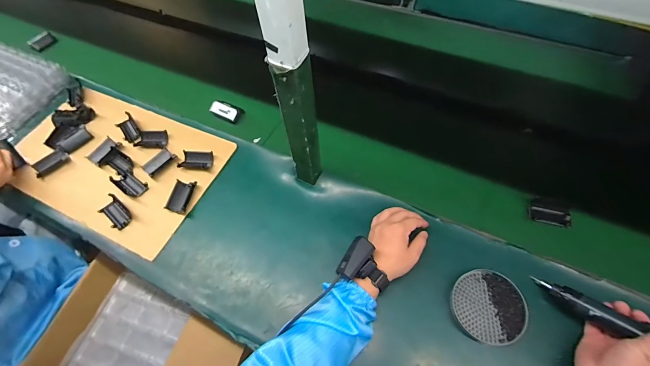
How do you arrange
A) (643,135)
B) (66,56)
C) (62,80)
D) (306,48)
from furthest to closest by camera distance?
(66,56), (62,80), (643,135), (306,48)

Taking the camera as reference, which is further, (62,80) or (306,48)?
(62,80)

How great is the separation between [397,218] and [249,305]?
11.94 inches

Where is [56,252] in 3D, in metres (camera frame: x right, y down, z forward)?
(-0.712, 0.185, 0.827)

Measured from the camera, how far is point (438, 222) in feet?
1.939

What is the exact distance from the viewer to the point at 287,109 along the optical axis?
47.4 centimetres

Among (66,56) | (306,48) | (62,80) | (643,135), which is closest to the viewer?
(306,48)

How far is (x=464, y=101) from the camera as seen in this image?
763 millimetres

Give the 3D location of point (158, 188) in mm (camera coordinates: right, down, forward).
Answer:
(-357, 12, 671)

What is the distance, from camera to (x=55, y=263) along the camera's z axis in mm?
818

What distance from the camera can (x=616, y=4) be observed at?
0.243m

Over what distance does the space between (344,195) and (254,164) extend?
0.209 m

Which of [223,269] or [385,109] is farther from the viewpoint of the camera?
[385,109]

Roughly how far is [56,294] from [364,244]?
82.8cm

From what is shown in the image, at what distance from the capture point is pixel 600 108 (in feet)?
2.530

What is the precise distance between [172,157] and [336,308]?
0.487 metres

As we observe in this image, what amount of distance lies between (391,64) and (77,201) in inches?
31.87

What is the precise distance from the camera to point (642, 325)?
442mm

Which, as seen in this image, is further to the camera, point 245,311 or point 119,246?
point 119,246

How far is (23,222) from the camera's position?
83.3 cm

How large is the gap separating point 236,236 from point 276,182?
0.441 ft

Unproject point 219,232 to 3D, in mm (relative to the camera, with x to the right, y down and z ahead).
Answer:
(-212, 99, 628)

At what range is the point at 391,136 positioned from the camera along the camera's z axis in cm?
91.6
